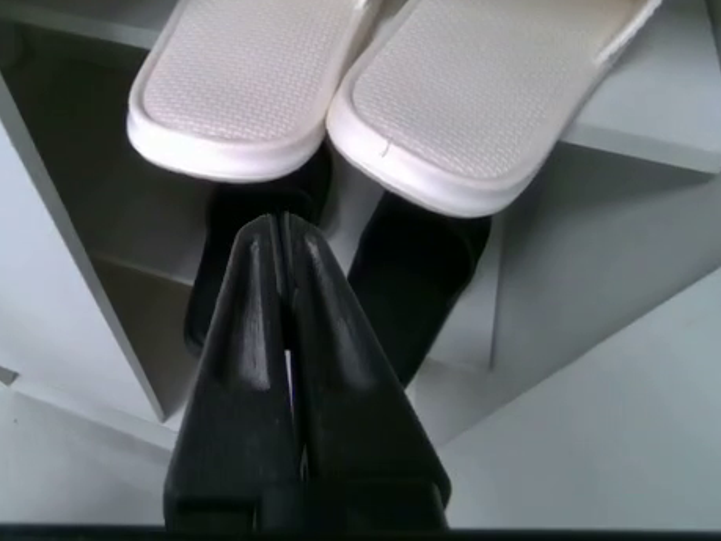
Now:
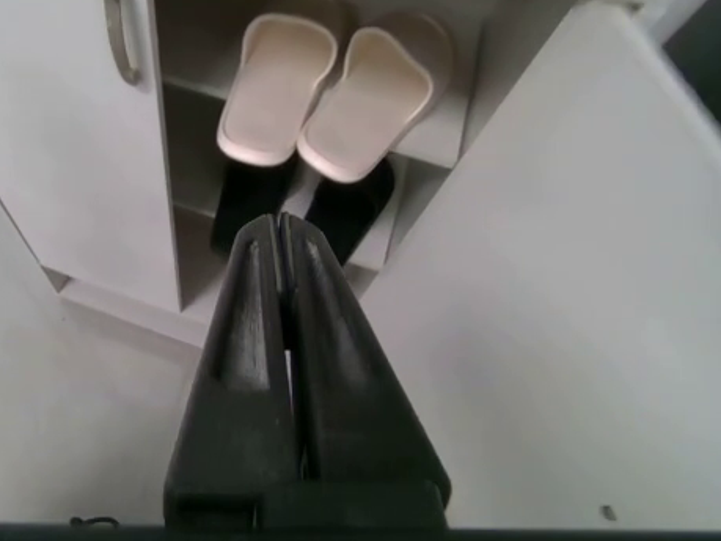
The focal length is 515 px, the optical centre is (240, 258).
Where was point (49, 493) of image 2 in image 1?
out of view
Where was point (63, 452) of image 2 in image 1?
out of view
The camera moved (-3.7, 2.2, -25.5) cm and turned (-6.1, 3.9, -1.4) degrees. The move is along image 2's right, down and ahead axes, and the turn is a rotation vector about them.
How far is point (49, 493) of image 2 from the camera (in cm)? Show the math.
In image 1: out of view, so can't triangulate
Depth ≈ 88.3 cm
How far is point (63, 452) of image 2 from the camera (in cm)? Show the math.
In image 1: out of view, so can't triangulate
Depth ≈ 90.4 cm
